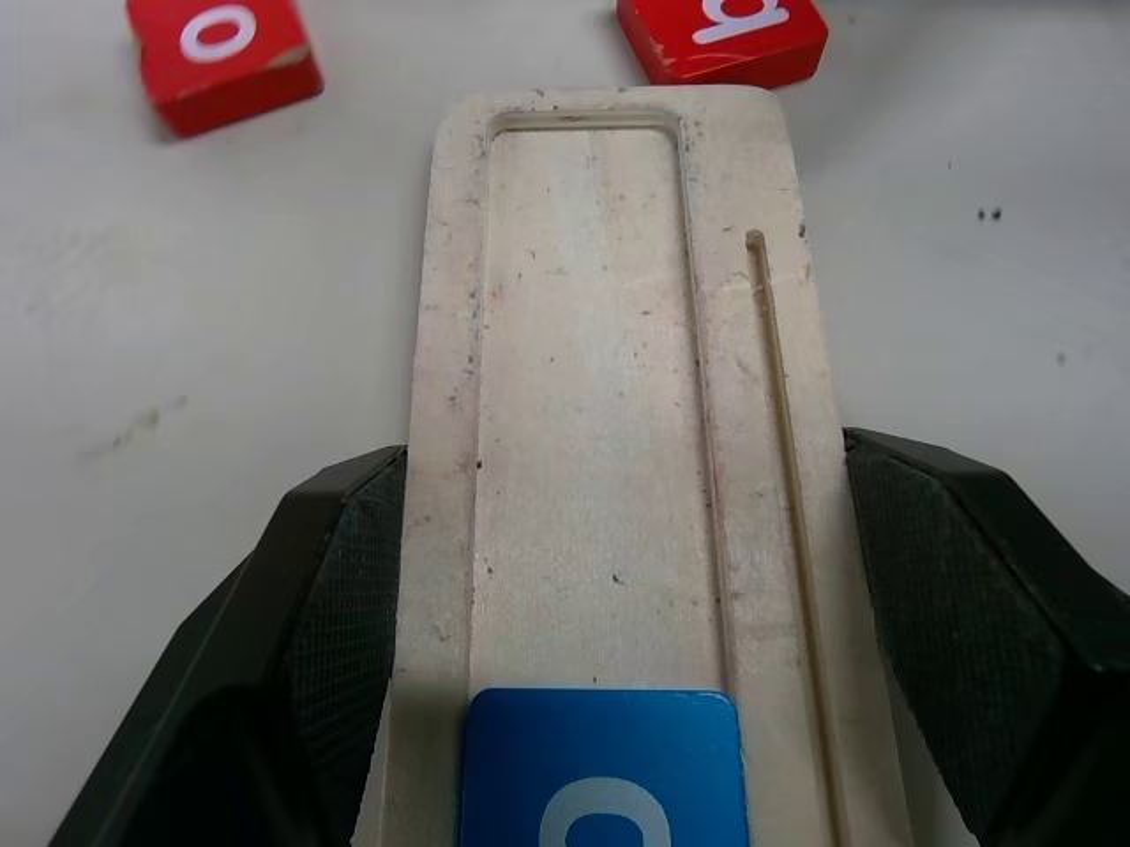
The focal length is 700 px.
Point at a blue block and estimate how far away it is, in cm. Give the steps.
Pixel: (606, 768)
Opposite edges: (465, 767), (740, 767)
Span in pixels = 740 − 465 = 275 px
True span ≈ 3.2 cm
Distance = focal length × true span / span in pixels = 700 × 3.2 / 275 = 8.1 cm
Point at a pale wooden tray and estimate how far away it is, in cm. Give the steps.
Pixel: (629, 510)
Opposite edges: (410, 467), (843, 467)
Span in pixels = 843 − 410 = 433 px
True span ≈ 6.2 cm
Distance = focal length × true span / span in pixels = 700 × 6.2 / 433 = 10.0 cm
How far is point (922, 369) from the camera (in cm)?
11.0
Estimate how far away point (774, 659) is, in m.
0.089
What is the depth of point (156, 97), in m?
0.130
